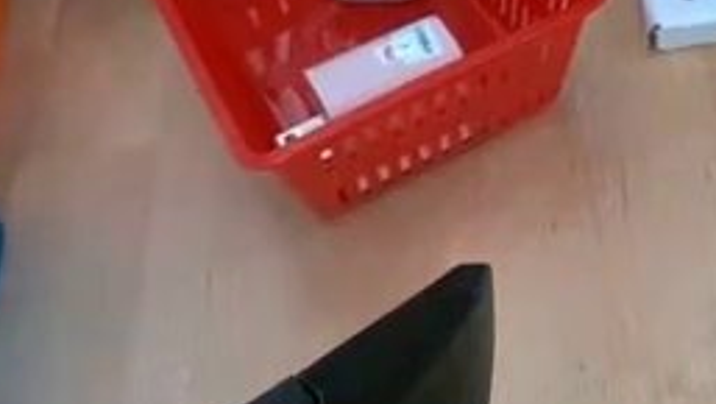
Which one is farther, camera-wise: the spot at pixel <90, 37> or the spot at pixel <569, 324>? Answer: The spot at pixel <90, 37> lies farther out.
Calculate the distance from the spot at pixel <190, 218> to the spot at pixel <190, 146>. No need to be exact. Answer: Estimated: 0.03m.
Compute the depth of the spot at pixel <190, 146> in camera coordinates. No need to be exact. Answer: Roughly 0.32m.
Range to the spot at pixel <190, 218>? No need to be exact. Answer: 0.31m from the camera.
Give the range difference of the spot at pixel <23, 246> relative to the spot at pixel <527, 327>. No need to be exact. Answer: Roughly 0.05m.
